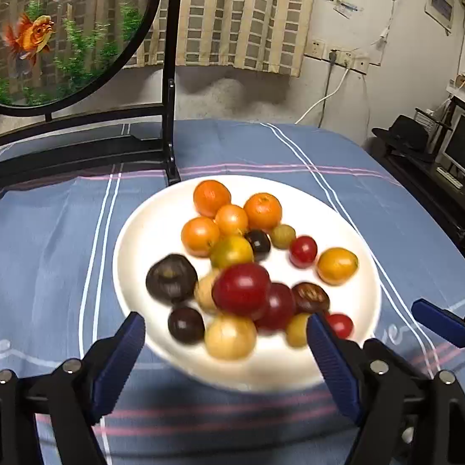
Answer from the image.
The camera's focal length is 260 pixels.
Question: Suppose the blue cloth seen at (10, 297) gets flicked horizontally so it crosses the whole picture before leaving. Does it go right or left?
Answer: right

Question: Would turning the camera right reduce the error in centring the blue cloth seen at (10, 297)?
Answer: no

